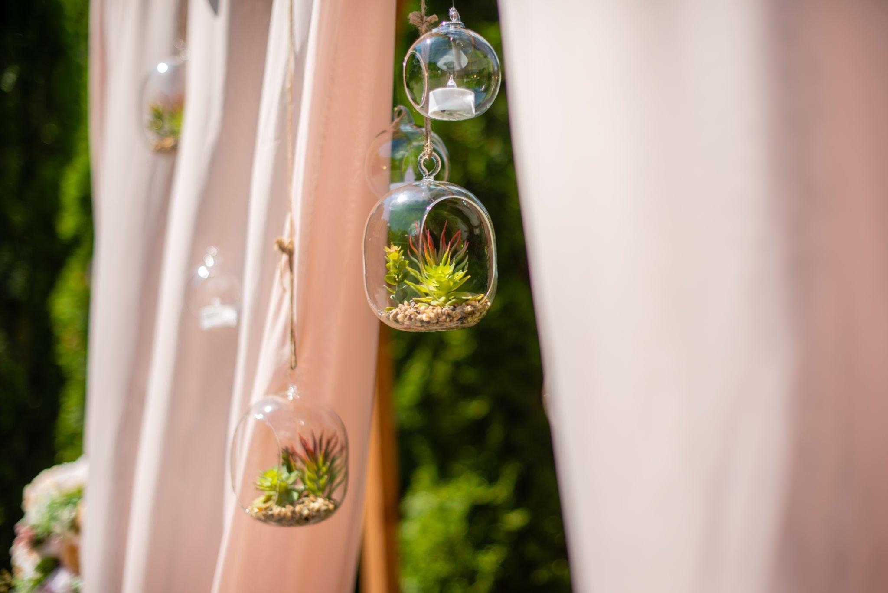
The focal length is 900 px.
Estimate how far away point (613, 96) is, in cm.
72.2
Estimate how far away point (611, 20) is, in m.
0.721
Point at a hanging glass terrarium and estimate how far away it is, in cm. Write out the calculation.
Location: (430, 257)
Opposite edges: (433, 154), (433, 330)
Span in the image = 330 - 154 = 176 px
Actual span ≈ 14.0 cm
Distance = focal length * actual span / span in the image = 900 * 14.0 / 176 = 71.6 cm
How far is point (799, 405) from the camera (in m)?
0.648
